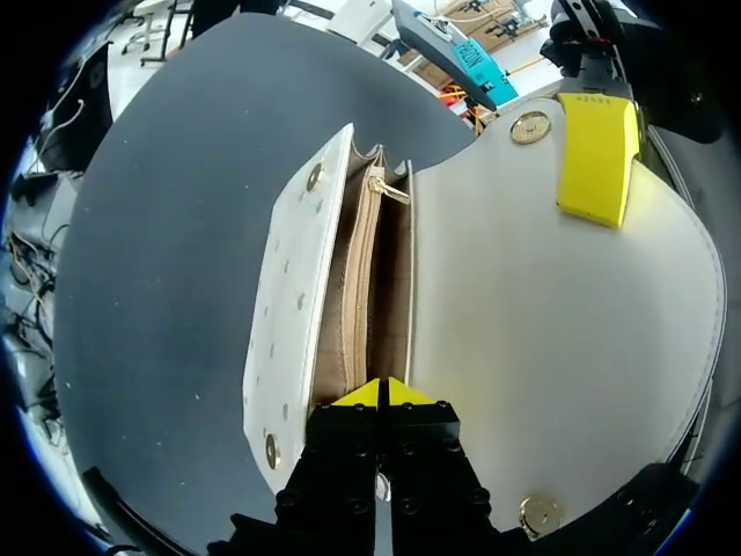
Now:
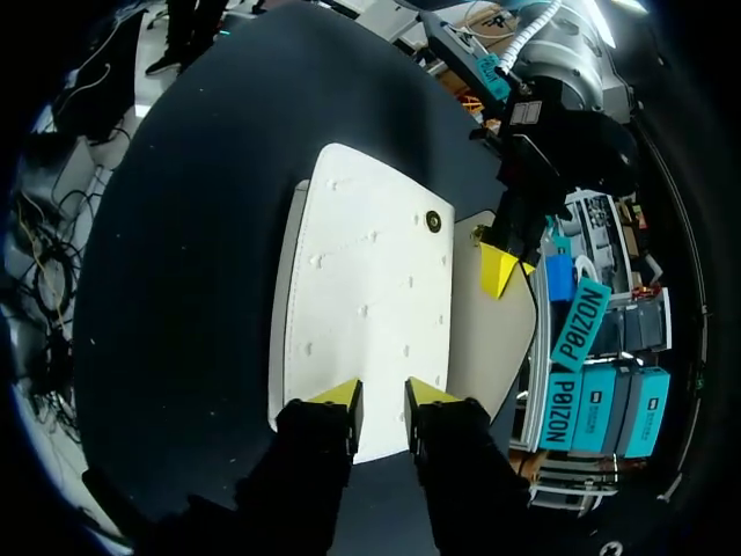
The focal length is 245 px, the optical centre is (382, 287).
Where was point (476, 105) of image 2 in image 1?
[463, 94]
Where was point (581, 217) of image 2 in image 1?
hidden
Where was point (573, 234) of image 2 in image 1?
hidden
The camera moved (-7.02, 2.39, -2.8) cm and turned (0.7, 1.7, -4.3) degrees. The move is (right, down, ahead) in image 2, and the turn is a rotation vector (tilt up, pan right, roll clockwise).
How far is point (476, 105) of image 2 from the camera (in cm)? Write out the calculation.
Same point in image 1: (463, 94)
Lens distortion: too large to triangulate
Depth ≈ 202.4 cm
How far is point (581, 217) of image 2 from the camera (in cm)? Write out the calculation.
Same point in image 1: hidden, so can't triangulate
Depth ≈ 191.7 cm
